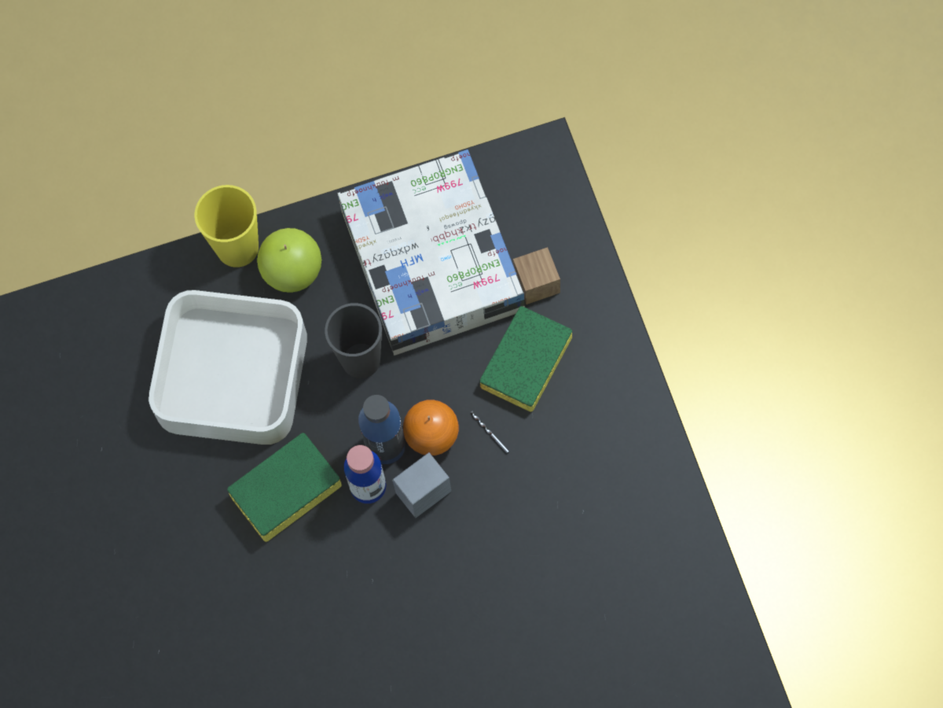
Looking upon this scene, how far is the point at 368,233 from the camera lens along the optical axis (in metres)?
2.694

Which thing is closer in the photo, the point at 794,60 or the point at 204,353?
the point at 204,353

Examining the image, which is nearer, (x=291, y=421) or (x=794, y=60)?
(x=291, y=421)

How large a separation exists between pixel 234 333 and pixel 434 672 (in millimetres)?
492

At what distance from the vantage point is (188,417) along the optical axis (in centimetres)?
267.9

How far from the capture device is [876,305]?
3.404 m

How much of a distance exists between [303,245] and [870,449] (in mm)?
1067

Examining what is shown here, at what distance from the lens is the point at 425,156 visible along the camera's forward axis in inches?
138.77

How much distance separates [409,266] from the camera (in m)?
2.677

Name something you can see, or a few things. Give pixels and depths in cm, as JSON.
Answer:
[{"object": "sponge", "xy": [284, 487], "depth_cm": 261.3}]

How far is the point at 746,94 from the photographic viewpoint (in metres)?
3.539

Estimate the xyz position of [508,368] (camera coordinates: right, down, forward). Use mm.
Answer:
(45, 18, 2661)

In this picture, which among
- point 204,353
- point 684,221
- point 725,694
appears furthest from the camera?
point 684,221

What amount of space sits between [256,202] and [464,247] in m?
0.897

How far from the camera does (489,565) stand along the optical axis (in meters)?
2.602

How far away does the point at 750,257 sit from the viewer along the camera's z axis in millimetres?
3441

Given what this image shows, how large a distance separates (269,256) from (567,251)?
0.370 metres

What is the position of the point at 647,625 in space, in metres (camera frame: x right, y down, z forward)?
(0.205, 0.317, 2.569)
